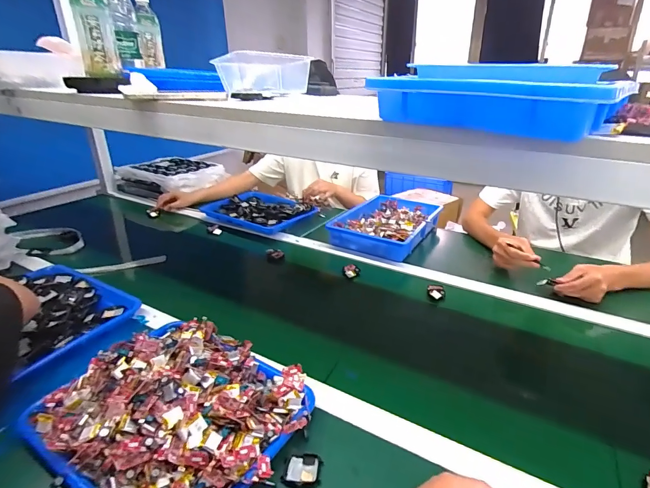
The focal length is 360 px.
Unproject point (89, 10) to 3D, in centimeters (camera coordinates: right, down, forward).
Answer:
(-41.0, -41.4, 65.0)

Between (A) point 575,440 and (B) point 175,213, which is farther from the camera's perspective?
(B) point 175,213

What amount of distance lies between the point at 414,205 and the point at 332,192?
0.919 ft

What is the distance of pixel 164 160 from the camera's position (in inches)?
57.90

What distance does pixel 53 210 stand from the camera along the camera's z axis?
4.311 ft

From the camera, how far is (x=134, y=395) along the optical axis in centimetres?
49.3

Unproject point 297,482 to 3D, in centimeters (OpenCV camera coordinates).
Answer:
(-3.0, 28.2, 46.2)

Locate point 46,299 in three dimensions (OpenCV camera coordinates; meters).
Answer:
(-0.513, 0.099, 0.735)

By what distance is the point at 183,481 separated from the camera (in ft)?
1.45

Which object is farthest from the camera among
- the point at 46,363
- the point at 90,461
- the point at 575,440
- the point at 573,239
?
the point at 573,239

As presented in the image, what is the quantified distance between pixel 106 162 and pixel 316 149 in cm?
120.7

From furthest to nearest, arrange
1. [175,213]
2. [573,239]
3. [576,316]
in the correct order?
1. [175,213]
2. [573,239]
3. [576,316]

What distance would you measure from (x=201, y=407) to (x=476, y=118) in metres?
0.47

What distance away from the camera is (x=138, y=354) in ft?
1.88

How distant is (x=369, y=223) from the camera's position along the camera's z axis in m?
1.05

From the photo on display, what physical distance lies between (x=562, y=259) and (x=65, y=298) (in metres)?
1.21

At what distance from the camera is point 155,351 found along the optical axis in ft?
1.91

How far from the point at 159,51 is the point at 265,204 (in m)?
0.49

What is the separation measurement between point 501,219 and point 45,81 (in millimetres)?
1677

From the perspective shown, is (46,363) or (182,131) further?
(46,363)

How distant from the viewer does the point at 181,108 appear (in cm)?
54.6

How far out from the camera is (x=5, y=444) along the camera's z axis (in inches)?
20.81

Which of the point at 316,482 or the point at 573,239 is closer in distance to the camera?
the point at 316,482
